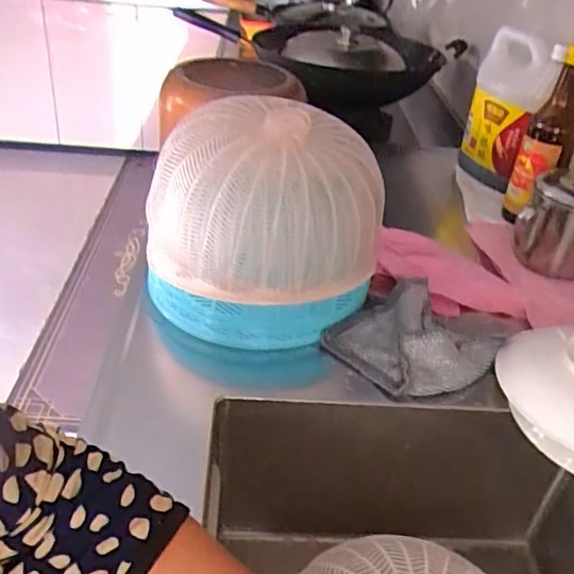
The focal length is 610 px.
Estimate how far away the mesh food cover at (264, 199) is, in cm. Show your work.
Opposite edges: (146, 199), (384, 199)
Actual span ≈ 23.3 cm
Span in pixels = 384 - 146 = 238 px
Depth = focal length * actual span / span in pixels = 610 * 23.3 / 238 = 59.7 cm
